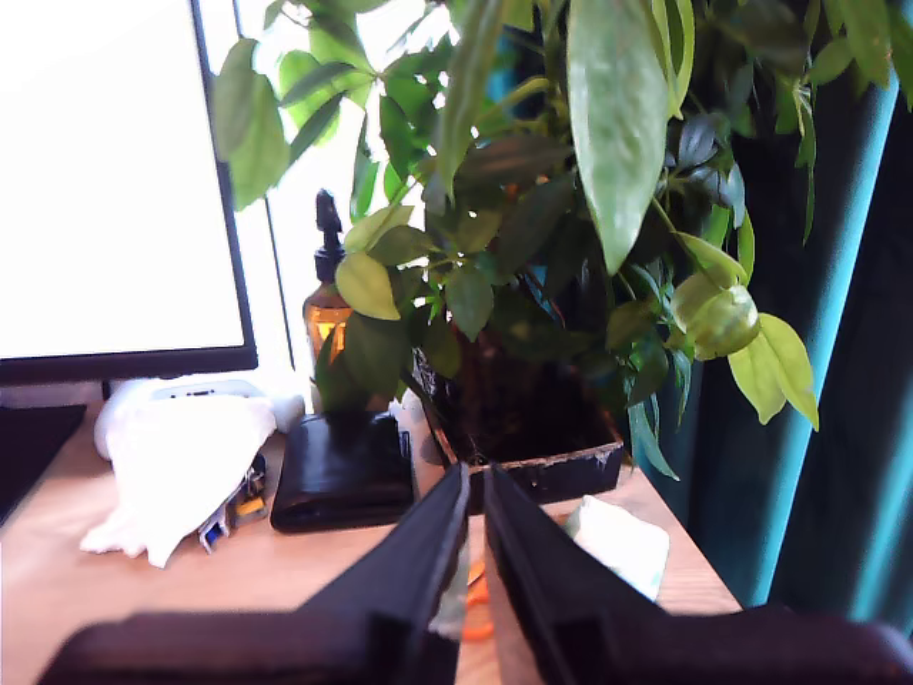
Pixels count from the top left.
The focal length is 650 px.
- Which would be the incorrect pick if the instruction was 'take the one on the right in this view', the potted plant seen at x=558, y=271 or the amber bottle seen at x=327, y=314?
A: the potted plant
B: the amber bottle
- B
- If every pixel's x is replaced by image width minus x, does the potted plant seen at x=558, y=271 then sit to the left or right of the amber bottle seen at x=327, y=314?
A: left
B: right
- A
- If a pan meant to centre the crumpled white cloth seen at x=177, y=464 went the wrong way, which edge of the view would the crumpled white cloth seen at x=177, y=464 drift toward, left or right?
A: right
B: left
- B
